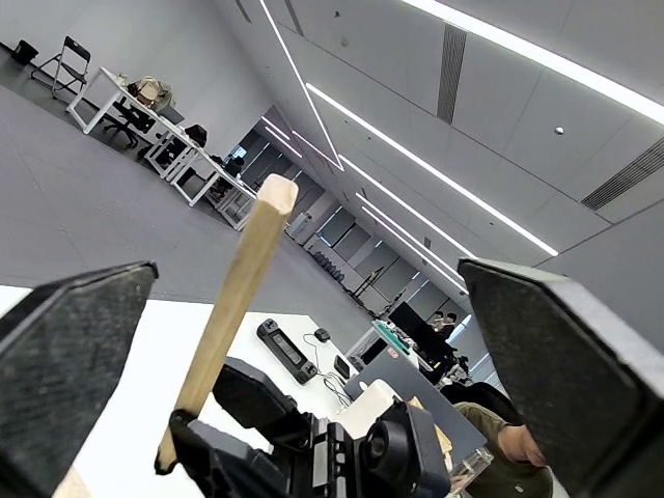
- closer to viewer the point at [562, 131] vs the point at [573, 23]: The point at [573, 23]
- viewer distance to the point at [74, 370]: 61 mm
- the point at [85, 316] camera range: 64 mm
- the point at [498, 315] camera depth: 76 mm
